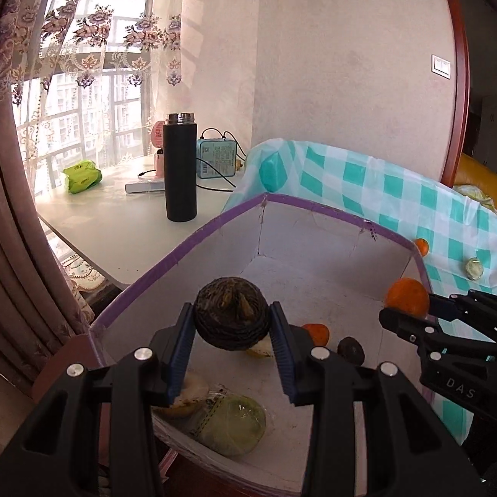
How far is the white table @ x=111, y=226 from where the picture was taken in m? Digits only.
0.456

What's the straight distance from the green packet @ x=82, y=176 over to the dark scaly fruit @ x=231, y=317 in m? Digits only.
0.760

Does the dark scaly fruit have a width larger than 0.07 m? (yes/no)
no

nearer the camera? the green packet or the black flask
black flask

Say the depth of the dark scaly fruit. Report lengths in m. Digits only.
0.108

